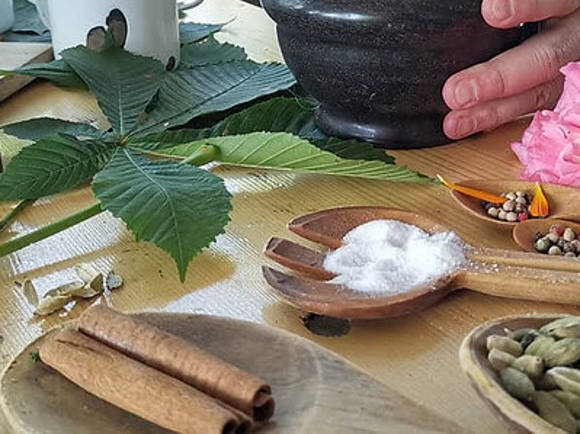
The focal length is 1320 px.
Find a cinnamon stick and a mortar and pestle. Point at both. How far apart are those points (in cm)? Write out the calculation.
Cinnamon stick: pixel (180, 360), depth ≈ 50.7 cm
Mortar and pestle: pixel (383, 32), depth ≈ 68.4 cm
Gap across the image ≈ 16.0 cm
Depth gap = 68.4 - 50.7 = 17.7 cm
Total distance = √(gap across the image² + depth gap²) = √(16.0² + 17.7²) = 23.9 cm
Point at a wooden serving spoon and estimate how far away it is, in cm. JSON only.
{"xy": [473, 276], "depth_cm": 58.2}
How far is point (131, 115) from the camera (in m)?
0.737
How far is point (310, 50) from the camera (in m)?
0.713
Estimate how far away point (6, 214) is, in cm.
66.2
